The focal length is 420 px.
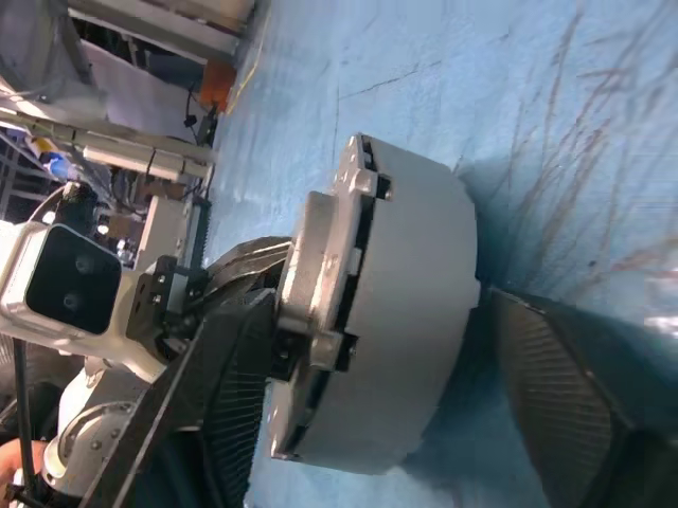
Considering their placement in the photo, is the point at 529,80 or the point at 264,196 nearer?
the point at 529,80

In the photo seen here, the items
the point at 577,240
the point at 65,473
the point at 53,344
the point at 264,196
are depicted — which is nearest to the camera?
the point at 577,240

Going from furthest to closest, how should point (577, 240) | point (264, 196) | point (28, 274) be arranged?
point (264, 196) > point (28, 274) > point (577, 240)

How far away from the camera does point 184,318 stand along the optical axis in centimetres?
18.4

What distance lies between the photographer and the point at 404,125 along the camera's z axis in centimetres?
17.6

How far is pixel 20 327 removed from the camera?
0.626 feet

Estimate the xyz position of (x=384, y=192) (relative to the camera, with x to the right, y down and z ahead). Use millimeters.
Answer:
(12, -16, 101)

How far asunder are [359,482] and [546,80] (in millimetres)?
142

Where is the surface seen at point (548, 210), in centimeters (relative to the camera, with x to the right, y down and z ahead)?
(5.2, -1.2, 10.1)

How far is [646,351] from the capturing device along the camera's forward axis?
76 millimetres

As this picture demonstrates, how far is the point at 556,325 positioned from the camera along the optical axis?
0.073 meters

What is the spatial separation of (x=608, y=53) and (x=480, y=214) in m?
0.049

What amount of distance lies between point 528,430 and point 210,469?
58 mm

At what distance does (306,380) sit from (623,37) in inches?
4.16

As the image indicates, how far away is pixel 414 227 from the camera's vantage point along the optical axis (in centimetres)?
9.5

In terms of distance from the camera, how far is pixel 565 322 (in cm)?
7.4

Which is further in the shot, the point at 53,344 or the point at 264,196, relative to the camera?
the point at 264,196

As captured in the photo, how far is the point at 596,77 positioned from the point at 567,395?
0.075m

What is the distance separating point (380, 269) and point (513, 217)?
0.045 meters

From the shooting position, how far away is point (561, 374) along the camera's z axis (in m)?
0.069

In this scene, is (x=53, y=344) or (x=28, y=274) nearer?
(x=28, y=274)

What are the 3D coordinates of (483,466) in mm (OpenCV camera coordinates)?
(36, 51, 101)

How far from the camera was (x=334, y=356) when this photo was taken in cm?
9.0
